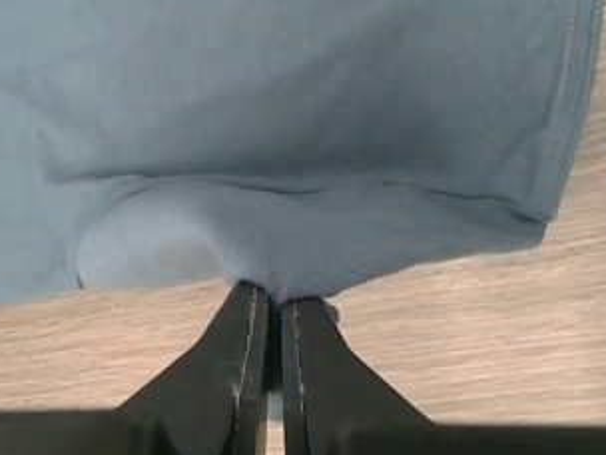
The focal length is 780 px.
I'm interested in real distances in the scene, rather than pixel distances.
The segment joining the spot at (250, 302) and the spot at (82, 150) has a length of 24.2 centimetres.
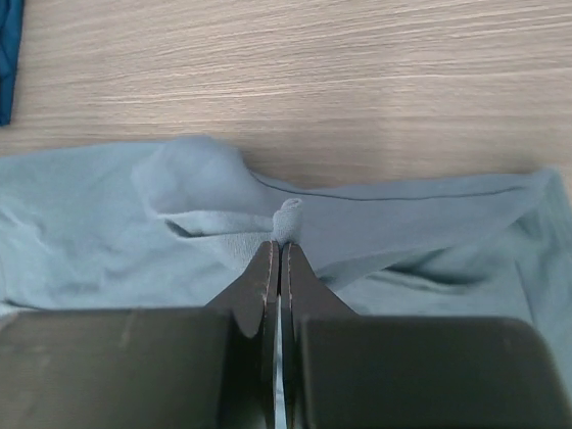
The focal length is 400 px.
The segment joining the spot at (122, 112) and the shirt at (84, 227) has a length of 13.6 centimetres.
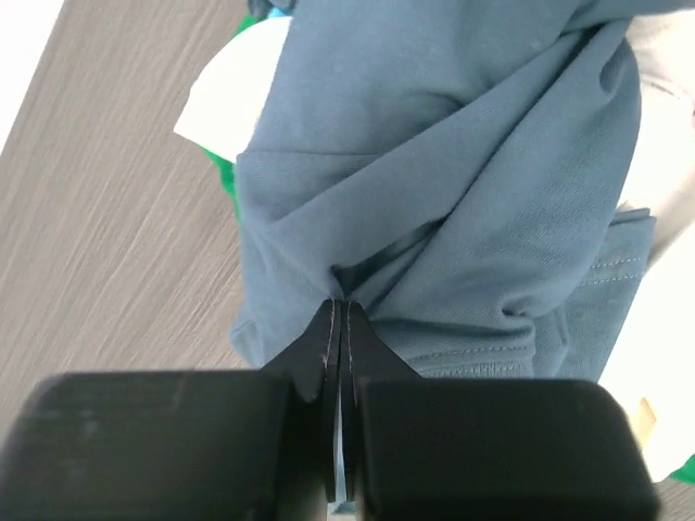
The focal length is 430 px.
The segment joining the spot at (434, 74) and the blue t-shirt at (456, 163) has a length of 3.5 centimetres.
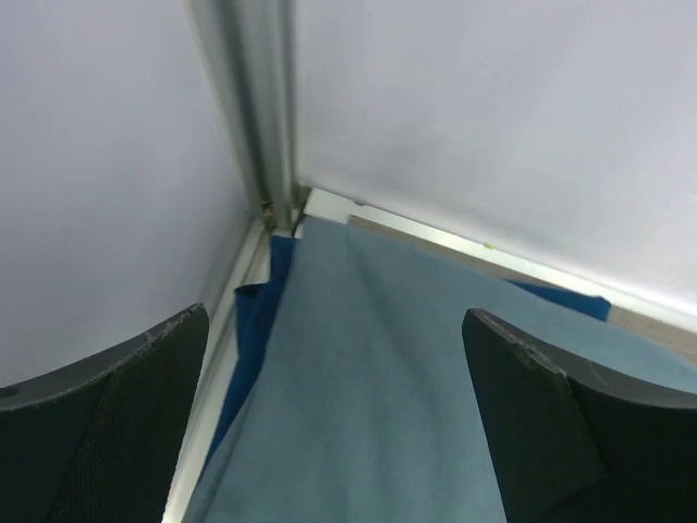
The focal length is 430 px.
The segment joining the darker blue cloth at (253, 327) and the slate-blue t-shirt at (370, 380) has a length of 7.0 centimetres.
